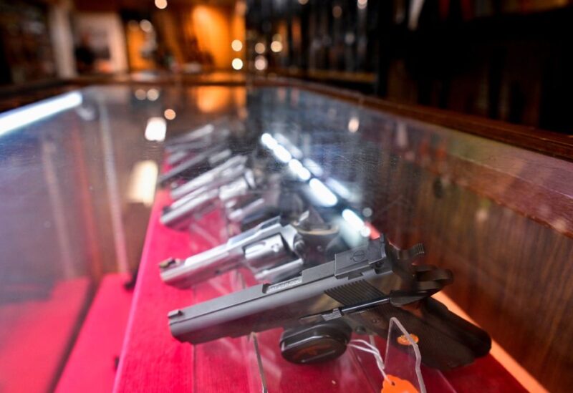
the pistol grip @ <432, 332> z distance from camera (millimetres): 327
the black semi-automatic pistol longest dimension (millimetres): 199
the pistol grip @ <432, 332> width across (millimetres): 41
